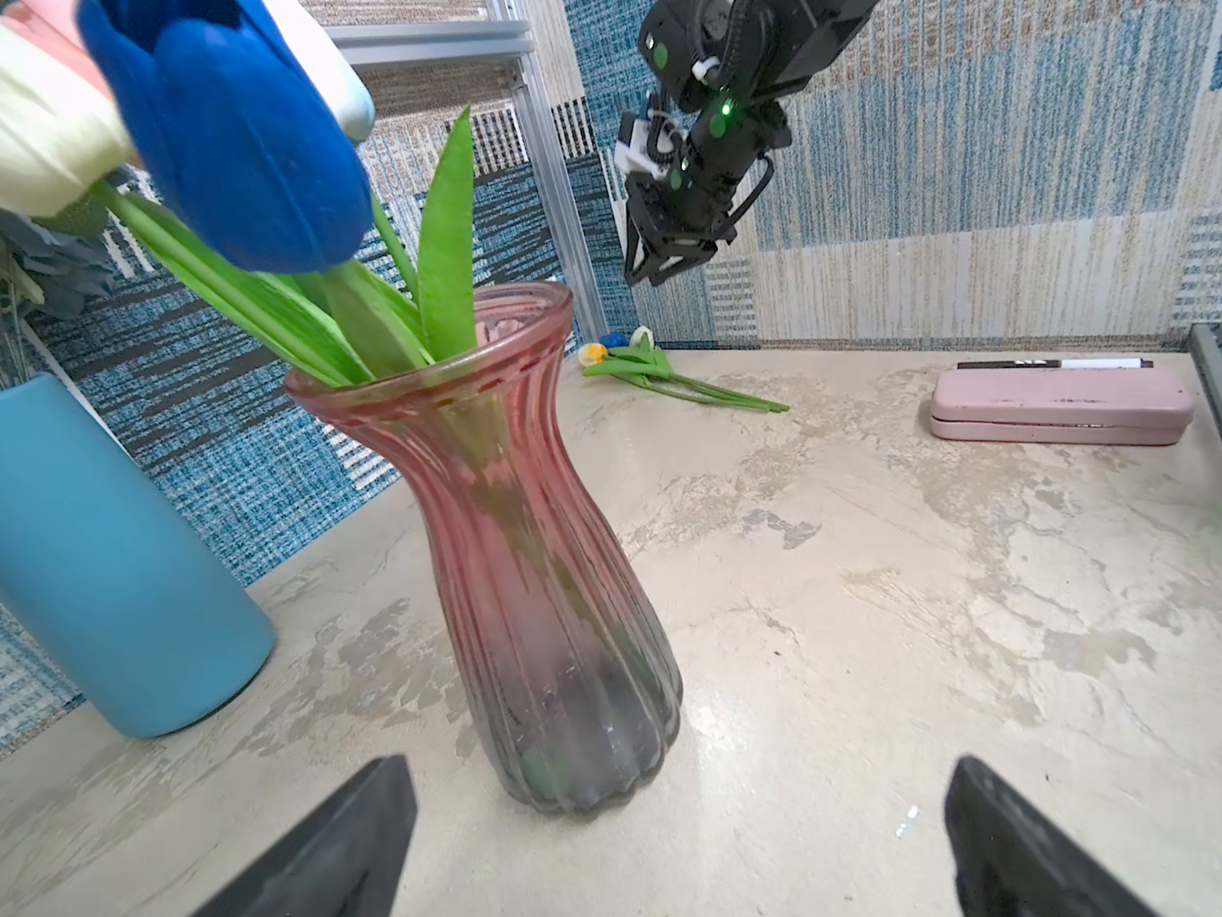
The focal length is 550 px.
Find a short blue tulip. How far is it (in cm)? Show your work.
Pixel: (246, 151)
Opposite edges: (144, 165), (309, 79)
Size in pixels = √((309 - 144)² + (165 - 79)²) = 186 px
Physical size ≈ 3.0 cm
Depth = focal length · physical size / size in pixels = 550 · 3.0 / 186 = 8.9 cm
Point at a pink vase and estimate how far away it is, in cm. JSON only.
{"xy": [558, 638], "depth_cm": 22.6}
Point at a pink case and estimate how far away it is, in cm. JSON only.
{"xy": [991, 404], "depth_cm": 43.8}
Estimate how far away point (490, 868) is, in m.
0.26
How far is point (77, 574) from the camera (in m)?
0.32
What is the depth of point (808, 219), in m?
0.66
